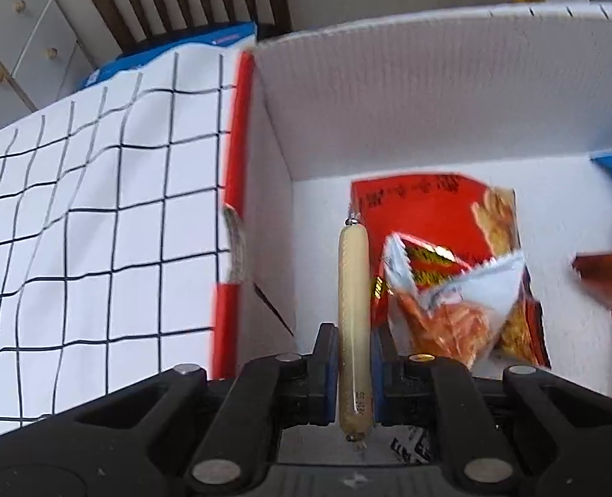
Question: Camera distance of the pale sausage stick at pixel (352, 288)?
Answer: About 0.149 meters

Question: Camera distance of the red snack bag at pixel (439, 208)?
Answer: About 0.201 meters

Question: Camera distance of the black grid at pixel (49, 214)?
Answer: About 0.316 meters

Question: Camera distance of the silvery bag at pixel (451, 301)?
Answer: About 0.158 meters

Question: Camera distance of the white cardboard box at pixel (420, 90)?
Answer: About 0.217 meters

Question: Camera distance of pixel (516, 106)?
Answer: About 0.221 meters

